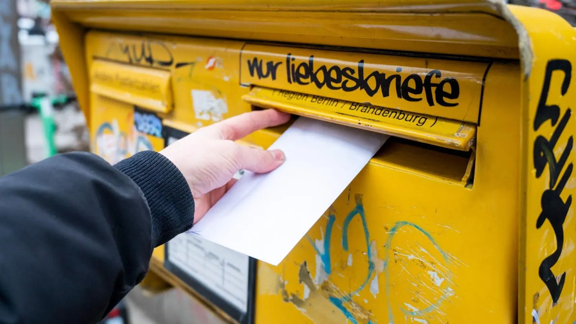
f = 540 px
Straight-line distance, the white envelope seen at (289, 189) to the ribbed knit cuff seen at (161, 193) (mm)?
109 mm
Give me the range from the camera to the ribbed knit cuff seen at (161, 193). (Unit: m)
0.443 m
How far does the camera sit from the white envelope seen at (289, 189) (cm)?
47.1 cm
